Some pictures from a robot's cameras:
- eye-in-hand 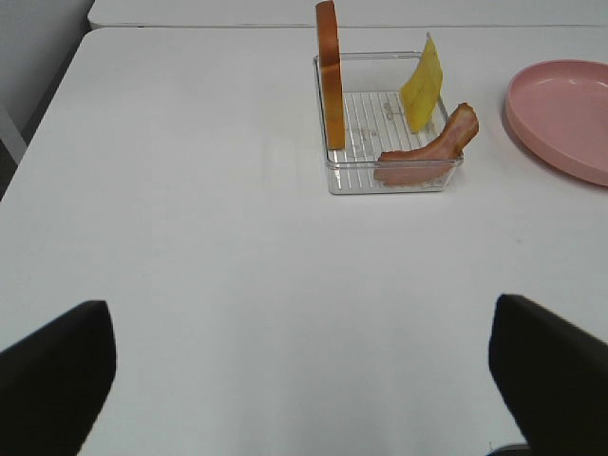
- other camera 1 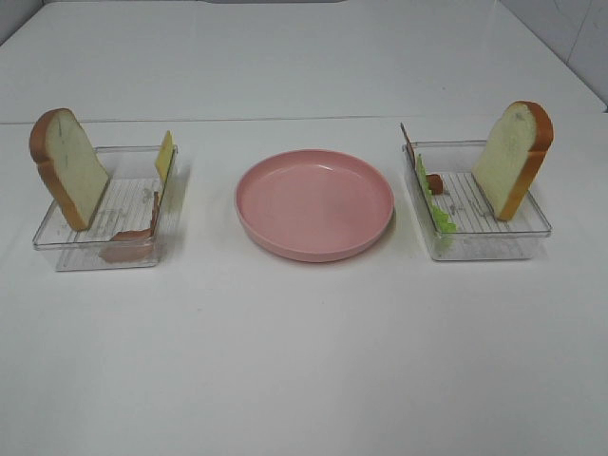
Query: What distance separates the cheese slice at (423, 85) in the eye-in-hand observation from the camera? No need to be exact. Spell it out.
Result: Twenty-one inches
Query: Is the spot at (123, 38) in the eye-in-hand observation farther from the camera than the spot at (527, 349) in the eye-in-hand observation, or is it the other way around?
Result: The spot at (123, 38) in the eye-in-hand observation
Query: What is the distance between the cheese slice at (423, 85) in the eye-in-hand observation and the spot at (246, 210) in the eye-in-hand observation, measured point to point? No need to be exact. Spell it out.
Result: Ten inches
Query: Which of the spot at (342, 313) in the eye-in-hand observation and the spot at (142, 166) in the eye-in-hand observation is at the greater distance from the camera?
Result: The spot at (142, 166) in the eye-in-hand observation
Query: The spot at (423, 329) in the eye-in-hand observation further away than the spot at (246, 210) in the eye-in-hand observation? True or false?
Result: False
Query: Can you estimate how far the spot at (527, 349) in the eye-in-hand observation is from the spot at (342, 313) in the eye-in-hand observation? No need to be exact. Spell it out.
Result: Twelve inches
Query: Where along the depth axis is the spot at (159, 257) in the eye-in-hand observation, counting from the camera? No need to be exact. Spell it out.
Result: Seventeen inches
